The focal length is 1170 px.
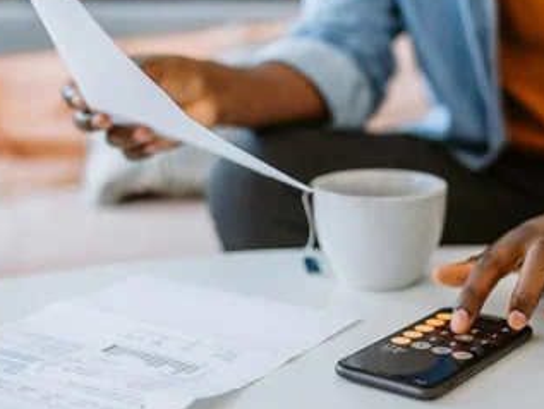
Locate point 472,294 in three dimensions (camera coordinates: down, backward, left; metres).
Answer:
(0.05, -0.66, -0.11)

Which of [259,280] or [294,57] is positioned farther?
[294,57]

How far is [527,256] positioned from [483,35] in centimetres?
50

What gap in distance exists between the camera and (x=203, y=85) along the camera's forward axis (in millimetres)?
971

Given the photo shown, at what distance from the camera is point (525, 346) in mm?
643

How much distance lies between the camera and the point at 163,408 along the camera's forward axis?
548 millimetres

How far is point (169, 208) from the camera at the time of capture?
59.6 inches

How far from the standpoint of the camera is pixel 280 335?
661mm

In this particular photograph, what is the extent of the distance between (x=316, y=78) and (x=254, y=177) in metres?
0.18

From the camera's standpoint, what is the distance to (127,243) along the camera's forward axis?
1.37 m

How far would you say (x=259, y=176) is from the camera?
0.96 metres

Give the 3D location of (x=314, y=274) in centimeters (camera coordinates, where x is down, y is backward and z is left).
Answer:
(5, -80, -3)

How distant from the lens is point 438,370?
1.93 feet

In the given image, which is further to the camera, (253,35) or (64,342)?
(253,35)

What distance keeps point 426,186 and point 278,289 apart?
124 mm

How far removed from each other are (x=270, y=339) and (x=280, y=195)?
0.32m

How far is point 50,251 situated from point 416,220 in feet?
2.24

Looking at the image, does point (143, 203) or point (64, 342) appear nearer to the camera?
point (64, 342)

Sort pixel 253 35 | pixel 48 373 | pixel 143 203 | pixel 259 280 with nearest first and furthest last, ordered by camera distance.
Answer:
pixel 48 373 → pixel 259 280 → pixel 143 203 → pixel 253 35

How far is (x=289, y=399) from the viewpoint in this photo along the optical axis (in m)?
0.57

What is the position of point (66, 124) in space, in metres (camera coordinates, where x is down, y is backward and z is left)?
(-0.12, -1.83, 0.32)

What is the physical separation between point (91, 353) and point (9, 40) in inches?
56.4

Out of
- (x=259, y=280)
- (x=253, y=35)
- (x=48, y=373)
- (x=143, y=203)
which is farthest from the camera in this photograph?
(x=253, y=35)
